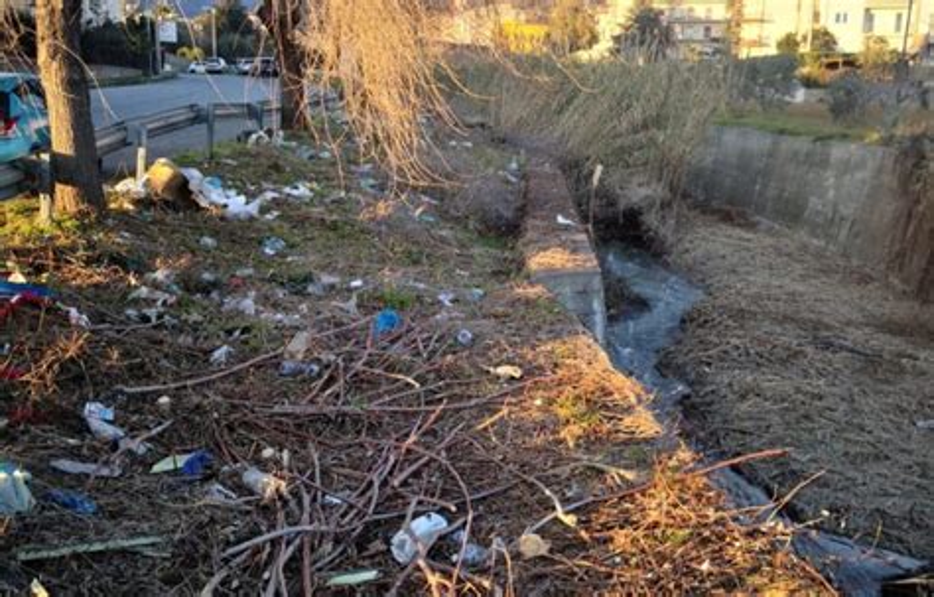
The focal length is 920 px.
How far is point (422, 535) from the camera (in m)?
3.479
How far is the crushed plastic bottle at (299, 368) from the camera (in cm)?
505.1
